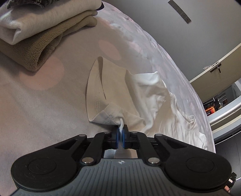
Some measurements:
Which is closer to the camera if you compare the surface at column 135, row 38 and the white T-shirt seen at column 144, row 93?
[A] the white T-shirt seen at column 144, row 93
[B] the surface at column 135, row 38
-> [A] the white T-shirt seen at column 144, row 93
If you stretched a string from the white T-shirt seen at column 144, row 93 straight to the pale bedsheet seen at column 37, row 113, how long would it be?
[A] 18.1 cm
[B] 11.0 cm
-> [A] 18.1 cm
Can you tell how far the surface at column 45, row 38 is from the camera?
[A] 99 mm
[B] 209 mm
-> [A] 99 mm
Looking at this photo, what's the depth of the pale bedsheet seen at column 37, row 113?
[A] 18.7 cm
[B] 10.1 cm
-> [B] 10.1 cm
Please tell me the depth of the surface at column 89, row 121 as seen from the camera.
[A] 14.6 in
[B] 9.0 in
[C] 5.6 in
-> [C] 5.6 in
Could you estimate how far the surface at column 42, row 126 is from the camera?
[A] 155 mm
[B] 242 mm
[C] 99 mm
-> [C] 99 mm
